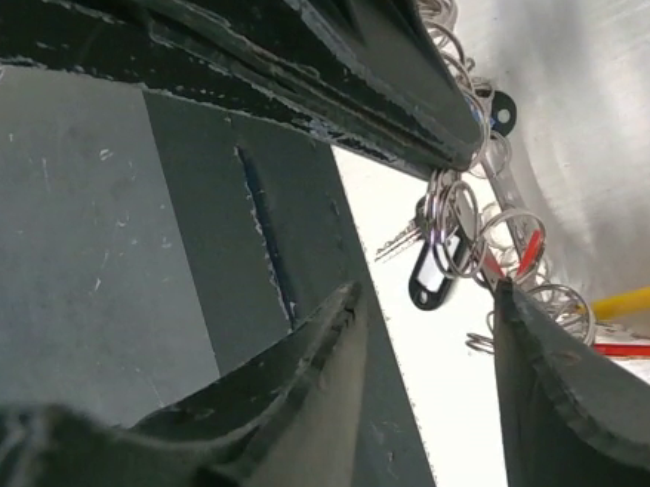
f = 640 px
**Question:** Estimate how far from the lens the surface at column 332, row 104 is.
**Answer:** Approximately 12.1 cm.

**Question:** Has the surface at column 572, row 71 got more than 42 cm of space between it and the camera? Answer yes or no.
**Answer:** No.

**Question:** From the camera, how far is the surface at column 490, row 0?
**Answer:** Approximately 27.3 cm.

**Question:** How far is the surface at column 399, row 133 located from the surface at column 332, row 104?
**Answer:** Approximately 1.6 cm.

